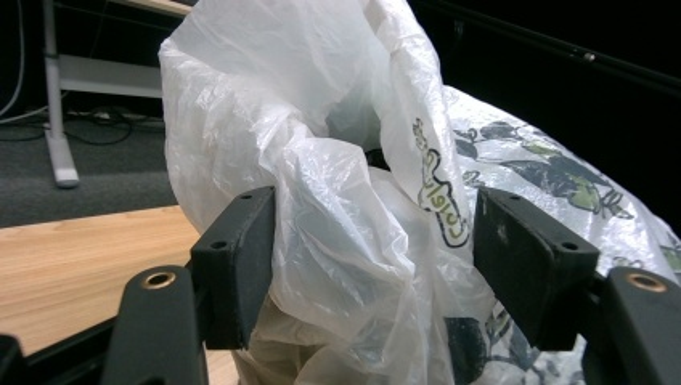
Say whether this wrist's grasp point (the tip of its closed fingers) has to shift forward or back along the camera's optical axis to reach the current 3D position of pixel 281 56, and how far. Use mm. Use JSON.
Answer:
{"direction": "forward", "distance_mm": 21}

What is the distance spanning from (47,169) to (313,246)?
1.686 metres

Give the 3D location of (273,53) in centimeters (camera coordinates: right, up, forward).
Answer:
(-2.6, 5.5, 13.5)

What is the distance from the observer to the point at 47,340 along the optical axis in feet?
1.014

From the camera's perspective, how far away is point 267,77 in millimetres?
136

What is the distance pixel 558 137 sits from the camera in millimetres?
1039

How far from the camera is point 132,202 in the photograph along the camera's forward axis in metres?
1.350

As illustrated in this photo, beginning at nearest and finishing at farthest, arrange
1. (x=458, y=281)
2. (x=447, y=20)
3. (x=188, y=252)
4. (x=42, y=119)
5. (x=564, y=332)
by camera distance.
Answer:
(x=564, y=332) < (x=458, y=281) < (x=188, y=252) < (x=447, y=20) < (x=42, y=119)

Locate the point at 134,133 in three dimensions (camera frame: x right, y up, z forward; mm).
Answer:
(-1043, 302, 1746)

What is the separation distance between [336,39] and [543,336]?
4.46 inches

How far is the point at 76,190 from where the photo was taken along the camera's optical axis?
1.299m

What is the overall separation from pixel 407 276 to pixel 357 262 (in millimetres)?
13

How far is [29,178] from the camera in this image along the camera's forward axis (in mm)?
1269

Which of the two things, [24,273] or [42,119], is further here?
[42,119]

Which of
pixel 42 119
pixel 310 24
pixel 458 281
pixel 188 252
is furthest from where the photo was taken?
pixel 42 119

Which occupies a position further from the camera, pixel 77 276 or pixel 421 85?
pixel 77 276

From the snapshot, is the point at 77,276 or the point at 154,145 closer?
the point at 77,276

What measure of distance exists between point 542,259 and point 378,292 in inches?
1.60

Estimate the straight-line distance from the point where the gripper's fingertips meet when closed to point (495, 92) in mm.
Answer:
1240

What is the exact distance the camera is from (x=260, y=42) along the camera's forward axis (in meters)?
0.136

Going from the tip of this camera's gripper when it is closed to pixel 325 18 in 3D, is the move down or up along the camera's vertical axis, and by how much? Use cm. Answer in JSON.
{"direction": "up", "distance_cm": 7.2}

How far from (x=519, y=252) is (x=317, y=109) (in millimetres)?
90

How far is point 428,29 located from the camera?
4.479 ft

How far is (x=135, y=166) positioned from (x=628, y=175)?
5.866 ft

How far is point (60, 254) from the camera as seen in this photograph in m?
0.382

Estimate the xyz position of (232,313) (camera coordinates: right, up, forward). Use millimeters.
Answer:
(-22, -24, 70)

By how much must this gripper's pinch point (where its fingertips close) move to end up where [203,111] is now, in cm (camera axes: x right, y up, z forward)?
(-5.8, 3.6, 0.9)
